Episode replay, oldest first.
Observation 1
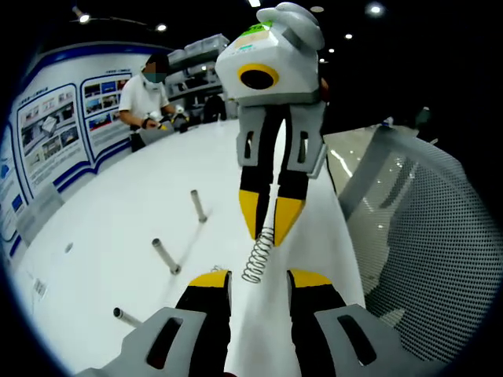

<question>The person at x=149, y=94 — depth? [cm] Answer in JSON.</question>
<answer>{"estimate_cm": 105.2}</answer>
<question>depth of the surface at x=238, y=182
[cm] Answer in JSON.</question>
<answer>{"estimate_cm": 38.1}</answer>
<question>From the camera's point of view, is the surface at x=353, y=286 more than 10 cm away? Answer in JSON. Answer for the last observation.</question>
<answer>{"estimate": true}</answer>
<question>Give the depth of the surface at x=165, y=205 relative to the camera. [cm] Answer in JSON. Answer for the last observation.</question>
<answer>{"estimate_cm": 32.6}</answer>
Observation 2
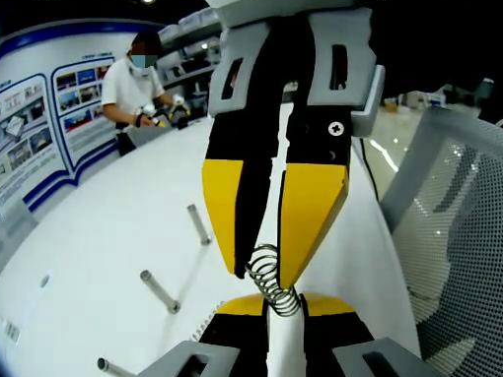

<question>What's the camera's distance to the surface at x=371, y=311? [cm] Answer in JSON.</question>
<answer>{"estimate_cm": 13.8}</answer>
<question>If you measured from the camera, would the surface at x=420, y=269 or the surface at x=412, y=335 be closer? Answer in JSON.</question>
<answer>{"estimate": "surface at x=412, y=335"}</answer>
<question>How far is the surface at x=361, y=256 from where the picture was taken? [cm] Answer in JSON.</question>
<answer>{"estimate_cm": 19.5}</answer>
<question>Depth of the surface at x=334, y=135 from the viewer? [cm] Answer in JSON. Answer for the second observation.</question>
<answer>{"estimate_cm": 6.3}</answer>
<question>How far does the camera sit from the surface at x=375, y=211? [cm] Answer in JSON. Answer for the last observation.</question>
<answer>{"estimate_cm": 25.2}</answer>
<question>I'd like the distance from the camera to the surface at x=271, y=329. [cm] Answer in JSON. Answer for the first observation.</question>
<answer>{"estimate_cm": 12.2}</answer>
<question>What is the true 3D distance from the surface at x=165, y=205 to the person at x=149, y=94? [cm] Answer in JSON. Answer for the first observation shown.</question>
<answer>{"estimate_cm": 136.9}</answer>
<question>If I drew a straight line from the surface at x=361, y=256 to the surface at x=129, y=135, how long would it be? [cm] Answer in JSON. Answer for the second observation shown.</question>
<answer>{"estimate_cm": 143.7}</answer>
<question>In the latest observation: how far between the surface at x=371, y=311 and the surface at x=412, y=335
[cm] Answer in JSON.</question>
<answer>{"estimate_cm": 4.8}</answer>
